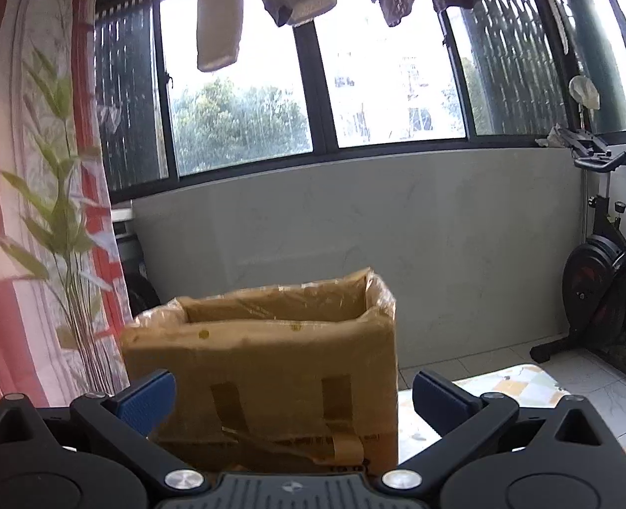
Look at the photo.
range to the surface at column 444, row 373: 1.58 m
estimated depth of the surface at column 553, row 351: 1.46 m
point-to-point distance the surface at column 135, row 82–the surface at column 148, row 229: 0.84 m
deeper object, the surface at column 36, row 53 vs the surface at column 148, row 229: the surface at column 148, row 229
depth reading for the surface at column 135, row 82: 1.67 m
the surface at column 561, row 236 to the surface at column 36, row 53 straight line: 2.19 m
